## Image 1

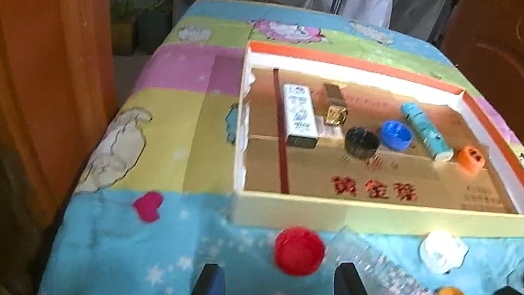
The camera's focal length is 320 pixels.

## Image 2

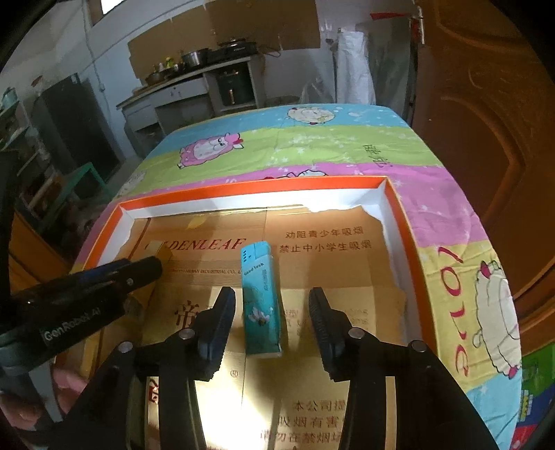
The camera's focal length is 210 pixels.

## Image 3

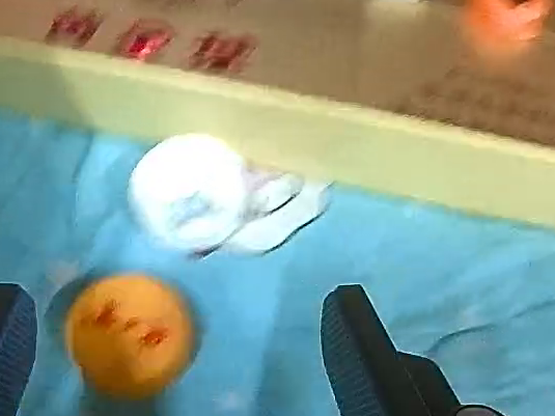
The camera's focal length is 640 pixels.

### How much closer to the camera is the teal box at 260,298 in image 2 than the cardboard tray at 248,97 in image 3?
31 mm

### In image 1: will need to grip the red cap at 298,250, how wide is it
approximately 31 mm

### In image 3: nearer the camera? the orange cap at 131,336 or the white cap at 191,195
the orange cap

